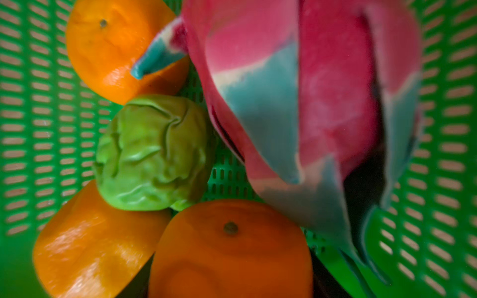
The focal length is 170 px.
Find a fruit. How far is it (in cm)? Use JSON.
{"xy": [154, 154], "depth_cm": 7.8}
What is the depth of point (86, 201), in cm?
9.3
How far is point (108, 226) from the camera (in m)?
0.088
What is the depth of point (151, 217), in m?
0.094
